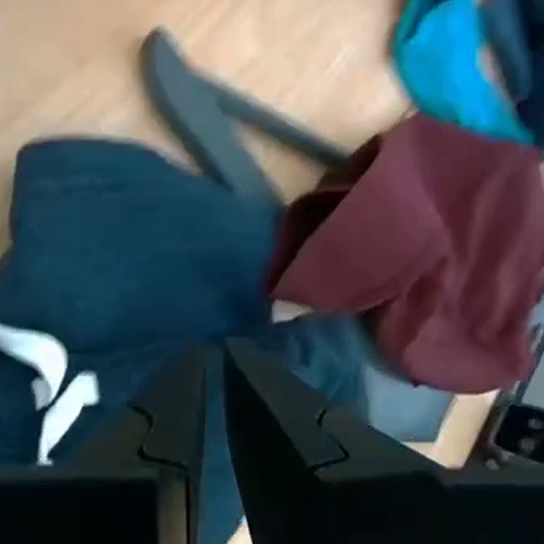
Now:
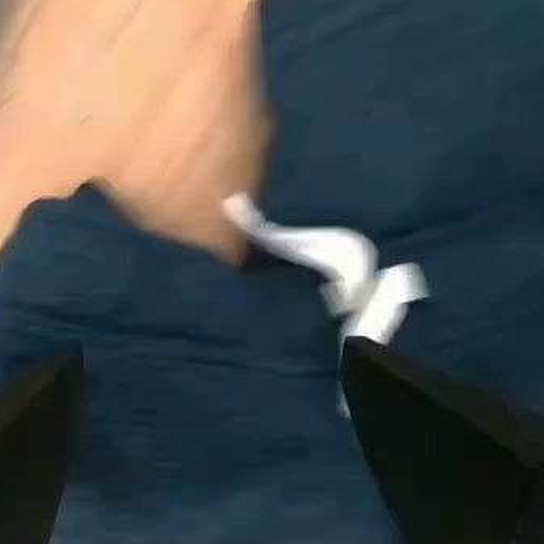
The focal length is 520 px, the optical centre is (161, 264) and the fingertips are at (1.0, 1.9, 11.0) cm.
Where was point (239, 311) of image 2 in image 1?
out of view
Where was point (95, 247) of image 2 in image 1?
out of view
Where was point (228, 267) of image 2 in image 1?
out of view
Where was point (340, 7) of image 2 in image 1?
[77, 173]
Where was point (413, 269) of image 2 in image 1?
[95, 377]
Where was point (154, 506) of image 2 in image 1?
out of view
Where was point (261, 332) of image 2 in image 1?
out of view
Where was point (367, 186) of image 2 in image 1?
[75, 305]
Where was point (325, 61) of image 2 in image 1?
[64, 206]
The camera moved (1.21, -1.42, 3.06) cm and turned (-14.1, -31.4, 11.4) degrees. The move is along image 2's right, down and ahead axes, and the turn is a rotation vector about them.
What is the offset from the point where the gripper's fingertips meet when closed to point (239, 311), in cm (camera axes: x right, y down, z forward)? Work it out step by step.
Match in image 1: out of view, so can't triangulate
Estimated depth ≈ 13.0 cm
Right of the camera = (x − centre x) × depth ÷ focal length = (239 − 161) × 13.0 ÷ 520 = 1.9 cm
Down from the camera = (y − centre y) × depth ÷ focal length = (311 − 264) × 13.0 ÷ 520 = 1.2 cm
Offset = (right, down, depth) − fingertips = (1.9, 1.2, 13.0) − (1.0, 1.9, 11.0) = (0.9, -0.7, 2.0) cm
Would closing now pinch that exact spot? no
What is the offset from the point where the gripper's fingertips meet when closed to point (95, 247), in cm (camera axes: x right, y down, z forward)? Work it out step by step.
Match in image 1: out of view, so can't triangulate
Estimated depth ≈ 12.0 cm
Right of the camera = (x − centre x) × depth ÷ focal length = (95 − 161) × 12.0 ÷ 520 = -1.5 cm
Down from the camera = (y − centre y) × depth ÷ focal length = (247 − 264) × 12.0 ÷ 520 = -0.4 cm
Offset = (right, down, depth) − fingertips = (-1.5, -0.4, 12.0) − (1.0, 1.9, 11.0) = (-2.5, -2.3, 1.0) cm
Would closing now pinch that exact spot? no
